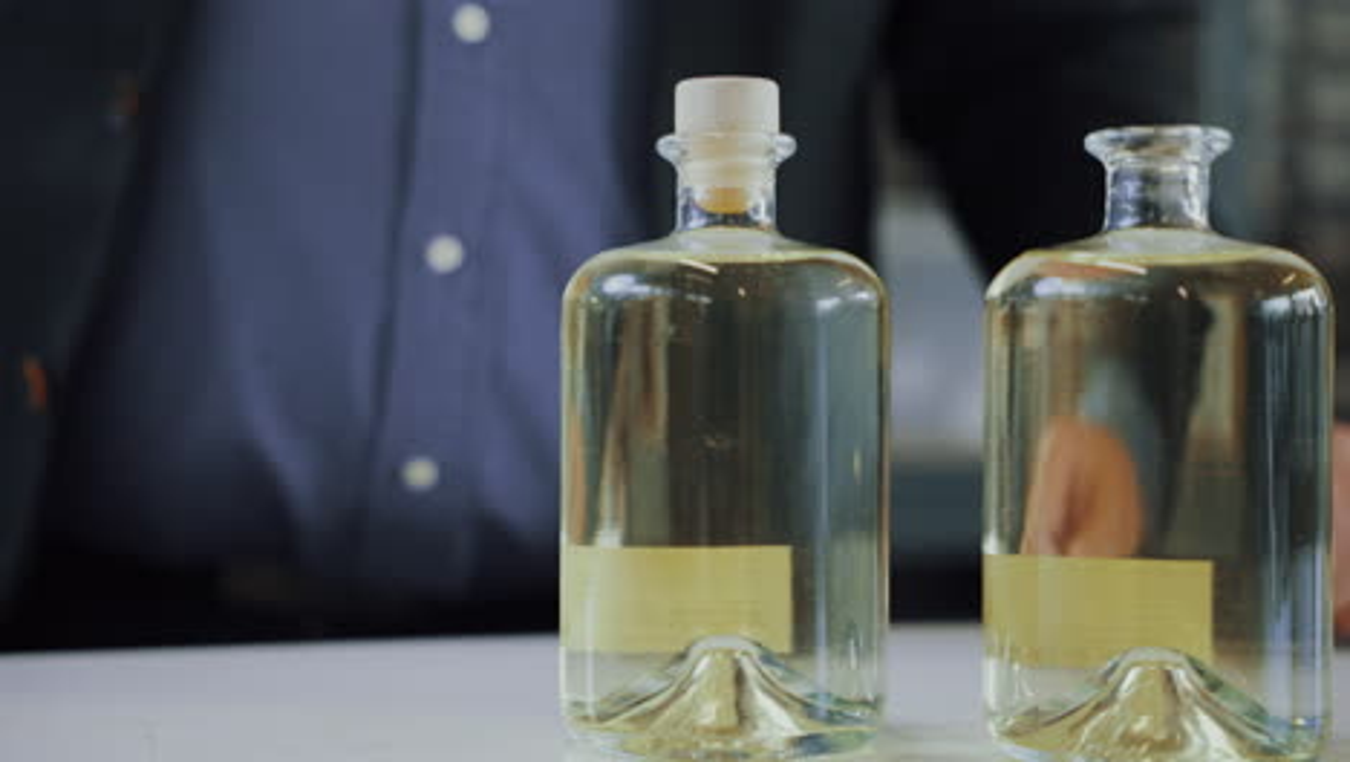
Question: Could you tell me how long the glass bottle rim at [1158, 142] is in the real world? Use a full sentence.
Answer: In the real world, the longest dimension of the glass bottle rim at [1158, 142] is about 3.9 centimetres.

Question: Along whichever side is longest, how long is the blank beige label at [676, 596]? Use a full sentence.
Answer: Based on the photo, the length of the blank beige label at [676, 596] is estimated at 6.0 centimetres.

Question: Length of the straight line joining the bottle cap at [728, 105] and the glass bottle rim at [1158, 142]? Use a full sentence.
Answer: The segment joining the bottle cap at [728, 105] and the glass bottle rim at [1158, 142] has a length of 11.3 centimetres.

